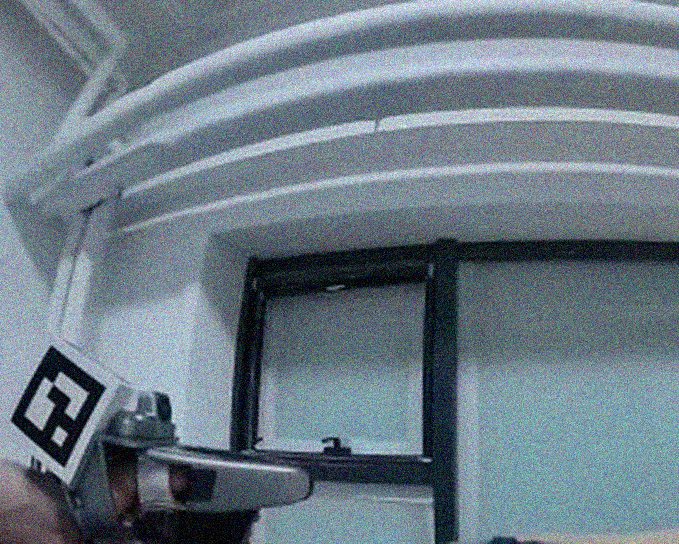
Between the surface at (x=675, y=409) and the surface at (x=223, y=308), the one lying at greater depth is the surface at (x=223, y=308).
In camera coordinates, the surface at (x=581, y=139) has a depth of 1.09 m.
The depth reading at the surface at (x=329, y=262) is 1.73 m.
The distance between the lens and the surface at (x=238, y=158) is 1.58 m.
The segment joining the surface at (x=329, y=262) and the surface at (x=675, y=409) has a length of 1.60 m.
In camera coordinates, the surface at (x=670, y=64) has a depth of 0.77 m.
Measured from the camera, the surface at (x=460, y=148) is 1.30 m away.
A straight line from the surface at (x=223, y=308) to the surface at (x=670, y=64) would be 1.87 m long.
